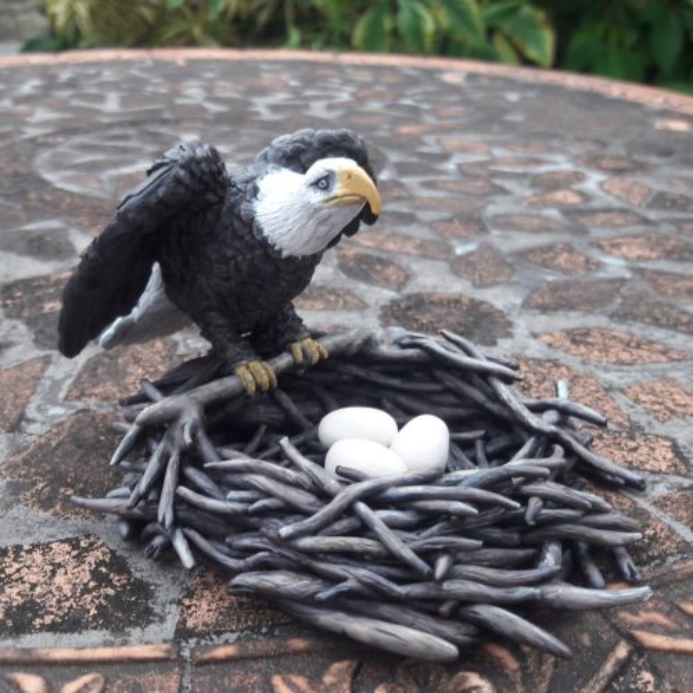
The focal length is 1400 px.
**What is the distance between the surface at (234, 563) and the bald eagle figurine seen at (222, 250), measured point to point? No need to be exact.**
Approx. 7 cm.

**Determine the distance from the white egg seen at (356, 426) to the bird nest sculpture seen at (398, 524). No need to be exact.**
Approx. 4 cm.

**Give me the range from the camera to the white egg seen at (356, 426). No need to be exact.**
Approx. 32 cm.

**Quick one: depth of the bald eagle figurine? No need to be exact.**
Approx. 32 cm.

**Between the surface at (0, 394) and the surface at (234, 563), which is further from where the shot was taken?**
The surface at (0, 394).

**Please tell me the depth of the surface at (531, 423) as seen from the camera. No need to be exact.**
Approx. 32 cm.

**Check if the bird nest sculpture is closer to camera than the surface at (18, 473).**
Yes.

